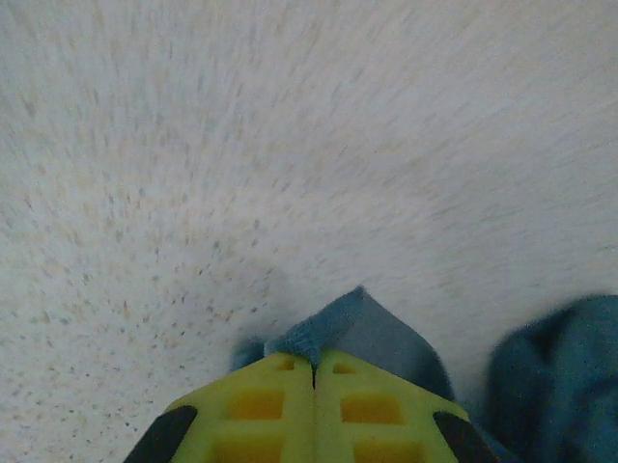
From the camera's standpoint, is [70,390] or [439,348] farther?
[439,348]

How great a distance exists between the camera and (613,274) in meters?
0.294

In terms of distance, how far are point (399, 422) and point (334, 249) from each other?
17.8 centimetres

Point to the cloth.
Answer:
(372, 323)

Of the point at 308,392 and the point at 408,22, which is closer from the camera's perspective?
the point at 308,392

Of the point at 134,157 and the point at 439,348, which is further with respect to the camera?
the point at 439,348

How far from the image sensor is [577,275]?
28.5 centimetres

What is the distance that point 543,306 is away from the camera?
0.276 metres

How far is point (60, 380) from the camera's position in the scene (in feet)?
0.657

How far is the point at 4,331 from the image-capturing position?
0.641ft

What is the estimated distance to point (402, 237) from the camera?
25.2cm

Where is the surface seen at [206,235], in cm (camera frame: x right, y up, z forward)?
(-6.1, -0.3, 22.2)

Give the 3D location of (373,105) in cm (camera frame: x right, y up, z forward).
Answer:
(4.3, 8.4, 25.2)

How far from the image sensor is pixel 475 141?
0.270 metres

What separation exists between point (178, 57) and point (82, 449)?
0.228m

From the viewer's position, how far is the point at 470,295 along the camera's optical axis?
0.262 m

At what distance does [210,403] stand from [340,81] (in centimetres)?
22.6
